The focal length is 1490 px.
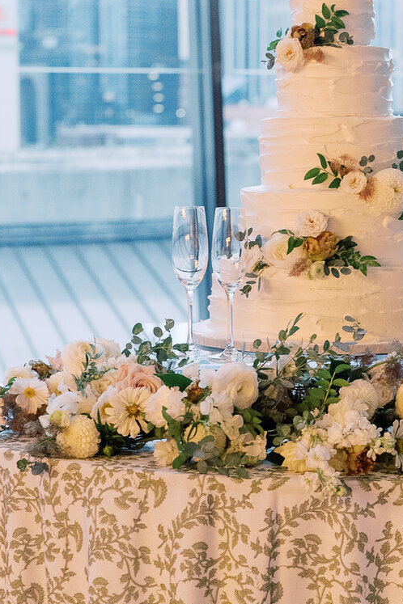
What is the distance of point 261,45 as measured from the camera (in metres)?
6.83

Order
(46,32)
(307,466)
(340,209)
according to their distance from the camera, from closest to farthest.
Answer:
(307,466), (340,209), (46,32)

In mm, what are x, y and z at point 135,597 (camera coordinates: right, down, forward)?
(-86, 383, 1913)

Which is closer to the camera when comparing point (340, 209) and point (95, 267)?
point (340, 209)

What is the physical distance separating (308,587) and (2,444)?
49 centimetres

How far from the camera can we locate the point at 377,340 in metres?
2.75

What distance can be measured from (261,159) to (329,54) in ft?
0.78

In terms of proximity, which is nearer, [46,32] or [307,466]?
[307,466]

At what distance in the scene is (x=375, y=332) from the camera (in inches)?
109

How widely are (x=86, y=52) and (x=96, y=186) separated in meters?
0.59

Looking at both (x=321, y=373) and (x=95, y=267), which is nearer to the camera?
(x=321, y=373)

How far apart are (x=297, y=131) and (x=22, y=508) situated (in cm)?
112

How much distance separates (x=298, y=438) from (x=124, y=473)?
9.0 inches

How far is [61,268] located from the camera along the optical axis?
6.98 meters

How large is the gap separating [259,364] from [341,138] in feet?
2.83

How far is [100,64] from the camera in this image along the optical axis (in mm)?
6844

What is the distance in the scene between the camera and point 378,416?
198cm

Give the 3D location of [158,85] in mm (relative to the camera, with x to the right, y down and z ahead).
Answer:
(-192, -976, 6885)

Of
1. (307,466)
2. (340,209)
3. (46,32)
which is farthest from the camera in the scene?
(46,32)

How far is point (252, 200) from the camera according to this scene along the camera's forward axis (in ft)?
9.44

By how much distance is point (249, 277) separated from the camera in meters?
2.81

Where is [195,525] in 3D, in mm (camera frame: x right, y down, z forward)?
(-8, 281, 1868)

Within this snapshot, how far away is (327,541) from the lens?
1.86 metres
